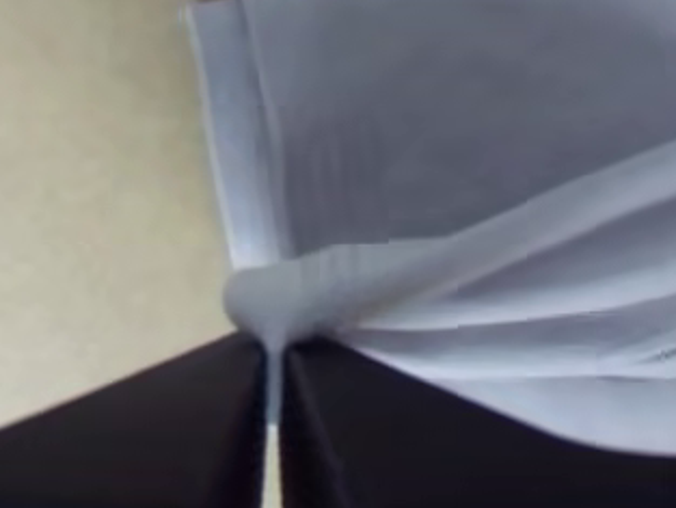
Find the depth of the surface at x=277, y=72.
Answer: 137 millimetres
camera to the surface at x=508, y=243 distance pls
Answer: 149 millimetres
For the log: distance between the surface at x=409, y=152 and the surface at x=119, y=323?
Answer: 65 millimetres
